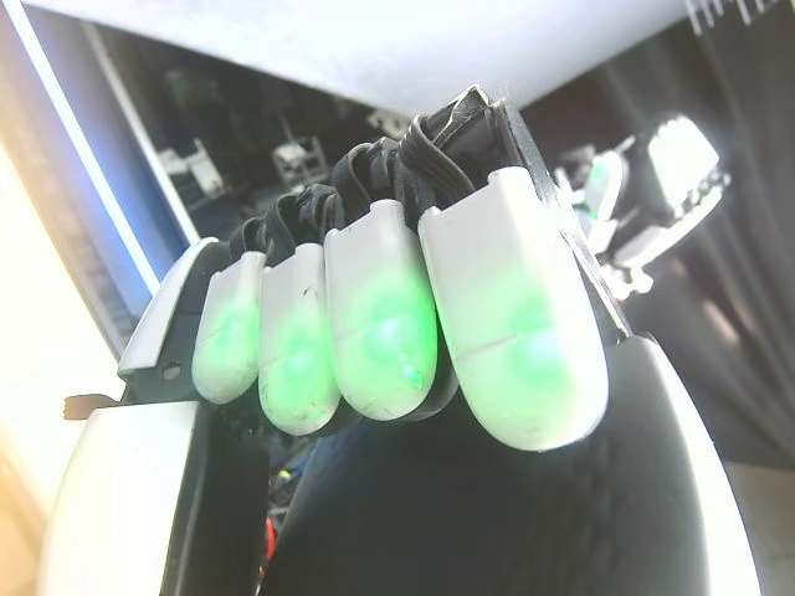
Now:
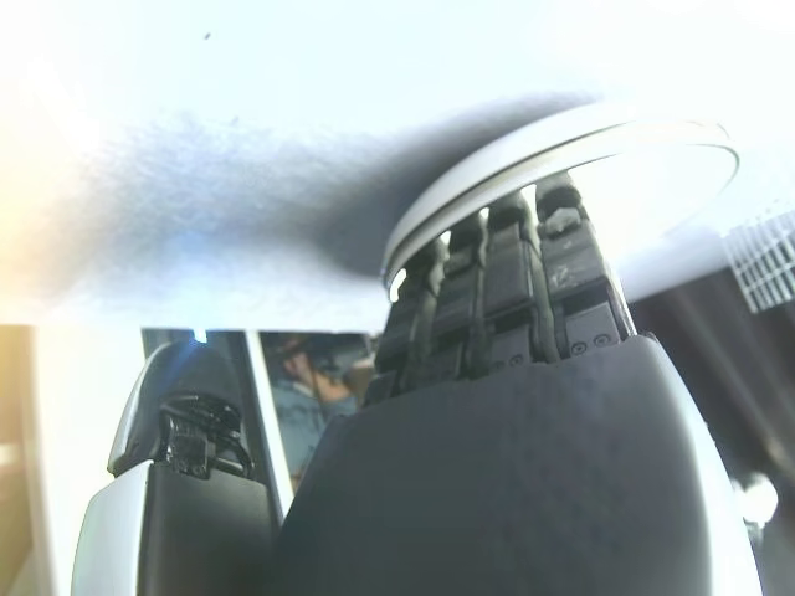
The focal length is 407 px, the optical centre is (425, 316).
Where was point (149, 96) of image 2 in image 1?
out of view
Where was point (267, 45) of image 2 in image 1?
out of view
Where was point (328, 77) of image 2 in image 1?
out of view
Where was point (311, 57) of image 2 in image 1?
out of view
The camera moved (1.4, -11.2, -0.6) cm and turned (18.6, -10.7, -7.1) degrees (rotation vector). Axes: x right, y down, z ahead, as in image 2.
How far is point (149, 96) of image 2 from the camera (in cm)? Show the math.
In image 1: out of view, so can't triangulate
Estimated depth: about 11.3 cm
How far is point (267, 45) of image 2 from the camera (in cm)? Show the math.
In image 1: out of view, so can't triangulate
Estimated depth: about 11.1 cm
